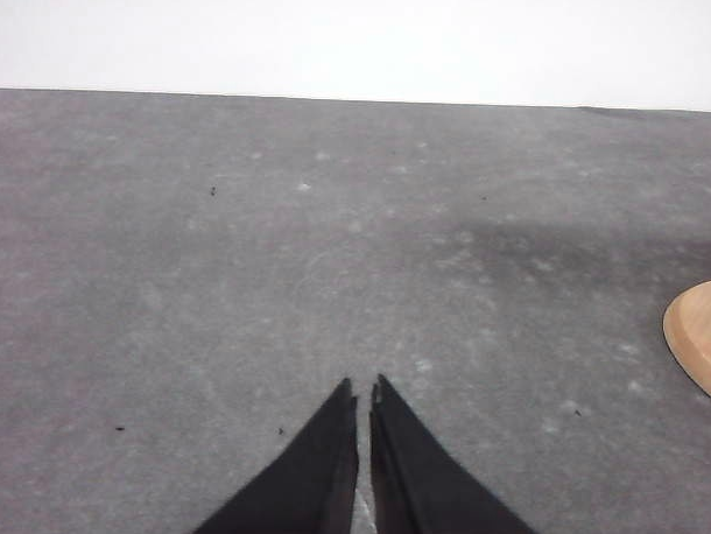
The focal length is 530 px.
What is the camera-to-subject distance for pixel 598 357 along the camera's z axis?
30.6cm

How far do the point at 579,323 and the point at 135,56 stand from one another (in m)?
0.601

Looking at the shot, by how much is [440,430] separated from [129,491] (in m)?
0.139

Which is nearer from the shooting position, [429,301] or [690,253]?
[429,301]

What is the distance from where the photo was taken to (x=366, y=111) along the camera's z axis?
67.3 cm

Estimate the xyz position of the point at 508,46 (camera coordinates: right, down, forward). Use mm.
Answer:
(196, -283, 678)

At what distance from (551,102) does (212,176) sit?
0.485 meters

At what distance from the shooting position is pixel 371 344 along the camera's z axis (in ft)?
1.000

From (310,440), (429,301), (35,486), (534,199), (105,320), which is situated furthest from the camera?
(534,199)

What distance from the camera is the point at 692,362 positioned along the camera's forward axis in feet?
0.982

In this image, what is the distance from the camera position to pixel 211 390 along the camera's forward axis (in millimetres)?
271

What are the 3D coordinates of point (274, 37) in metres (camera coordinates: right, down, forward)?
(-0.099, -0.282, 0.656)

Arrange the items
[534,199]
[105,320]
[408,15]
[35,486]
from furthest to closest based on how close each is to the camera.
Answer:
1. [408,15]
2. [534,199]
3. [105,320]
4. [35,486]

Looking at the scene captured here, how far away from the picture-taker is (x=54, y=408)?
257 mm

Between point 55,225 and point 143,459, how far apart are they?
0.239 metres

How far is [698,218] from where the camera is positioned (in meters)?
0.464

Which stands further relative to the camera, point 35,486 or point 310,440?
point 35,486

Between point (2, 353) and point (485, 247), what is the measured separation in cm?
31.6

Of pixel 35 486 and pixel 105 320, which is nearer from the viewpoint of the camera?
pixel 35 486

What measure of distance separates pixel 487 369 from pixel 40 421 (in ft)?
0.738

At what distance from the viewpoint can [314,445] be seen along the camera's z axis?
3.66 inches

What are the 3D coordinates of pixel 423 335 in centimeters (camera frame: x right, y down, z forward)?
(4.1, 4.1, 31.4)

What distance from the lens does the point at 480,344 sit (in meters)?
0.310
